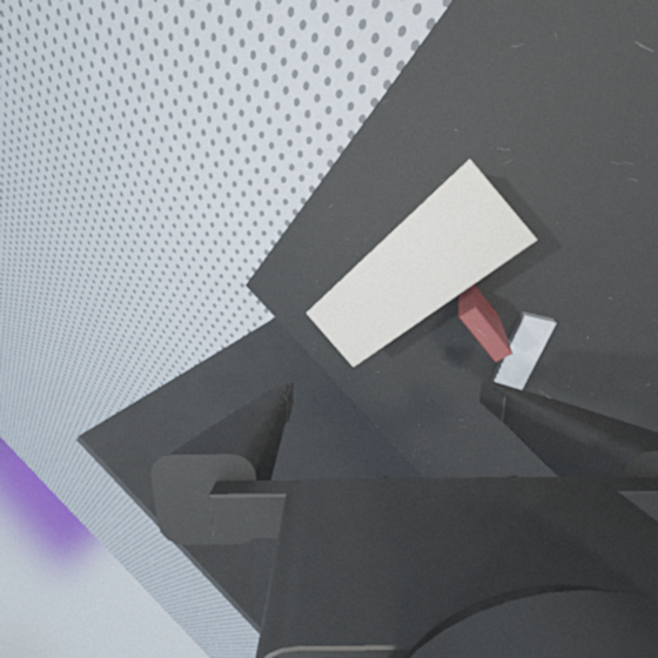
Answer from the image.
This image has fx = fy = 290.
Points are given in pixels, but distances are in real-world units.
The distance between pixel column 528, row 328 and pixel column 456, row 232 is 13.9 centimetres.
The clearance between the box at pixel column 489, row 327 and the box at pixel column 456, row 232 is 1.2 centimetres.
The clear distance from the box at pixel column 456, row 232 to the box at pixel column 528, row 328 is 6.9 centimetres.
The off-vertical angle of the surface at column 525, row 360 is 90°.
